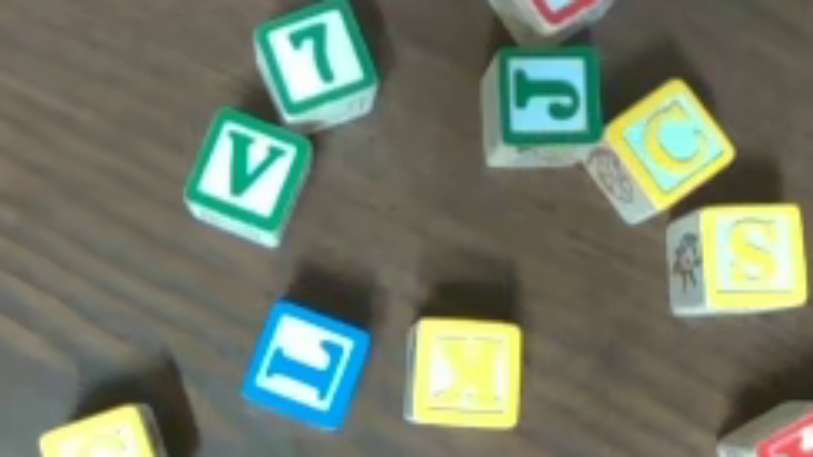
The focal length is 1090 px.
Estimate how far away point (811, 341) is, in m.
0.34
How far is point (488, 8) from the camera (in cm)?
35.4
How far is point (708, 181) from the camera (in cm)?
34.8
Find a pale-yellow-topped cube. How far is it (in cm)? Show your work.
Location: (464, 348)
Endpoints: (412, 369), (522, 377)
Span in pixels = sqrt((522 - 412)^2 + (377 - 369)^2) = 110 px
Actual span ≈ 3.2 cm
Depth = focal length * actual span / span in pixels = 1090 * 3.2 / 110 = 31.7 cm
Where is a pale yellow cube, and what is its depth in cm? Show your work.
Location: (738, 248)
Endpoints: (733, 209), (740, 312)
Span in pixels = sqrt((740 - 733)^2 + (312 - 209)^2) = 103 px
Actual span ≈ 3.0 cm
Depth = focal length * actual span / span in pixels = 1090 * 3.0 / 103 = 31.7 cm
